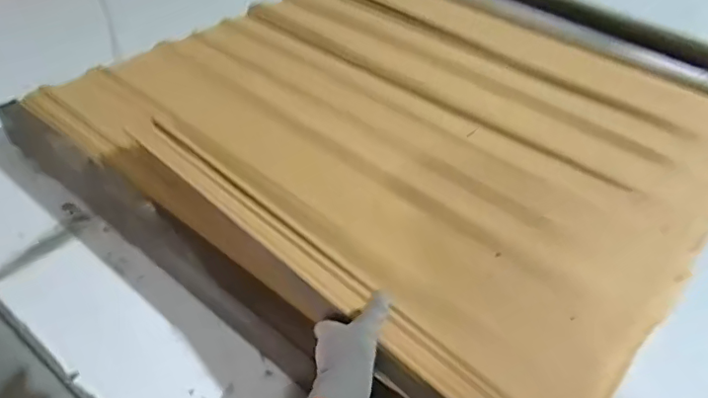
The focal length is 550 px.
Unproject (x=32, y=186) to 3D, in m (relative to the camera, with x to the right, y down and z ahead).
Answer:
(-0.534, -0.020, 0.899)

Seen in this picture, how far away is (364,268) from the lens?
750 millimetres

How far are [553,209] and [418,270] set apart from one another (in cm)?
26.2

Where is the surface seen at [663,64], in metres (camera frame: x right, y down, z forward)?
(0.622, -0.265, 1.163)

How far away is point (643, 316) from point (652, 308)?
0.021 metres

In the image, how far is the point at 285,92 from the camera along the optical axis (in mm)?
1079

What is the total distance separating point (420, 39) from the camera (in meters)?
1.181

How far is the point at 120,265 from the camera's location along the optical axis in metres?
0.790

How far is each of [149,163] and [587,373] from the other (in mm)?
645

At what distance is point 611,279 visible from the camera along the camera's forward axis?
76.6 cm

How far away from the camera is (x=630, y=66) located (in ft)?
3.787

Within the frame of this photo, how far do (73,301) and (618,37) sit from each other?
1152 mm

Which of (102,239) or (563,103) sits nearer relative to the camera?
(102,239)

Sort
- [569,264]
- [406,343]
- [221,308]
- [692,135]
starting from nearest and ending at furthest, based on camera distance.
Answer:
[406,343] < [221,308] < [569,264] < [692,135]

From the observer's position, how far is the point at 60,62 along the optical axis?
117.4cm

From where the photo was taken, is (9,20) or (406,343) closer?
(406,343)

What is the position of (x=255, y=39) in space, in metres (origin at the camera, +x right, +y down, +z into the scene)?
(-0.199, -0.315, 1.134)

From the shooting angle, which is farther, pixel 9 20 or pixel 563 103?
pixel 9 20

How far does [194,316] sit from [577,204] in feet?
1.933

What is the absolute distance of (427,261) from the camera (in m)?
0.729

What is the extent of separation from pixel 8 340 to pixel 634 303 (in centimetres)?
82.4

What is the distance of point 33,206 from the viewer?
881mm

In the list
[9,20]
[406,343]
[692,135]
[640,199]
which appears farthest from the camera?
[9,20]
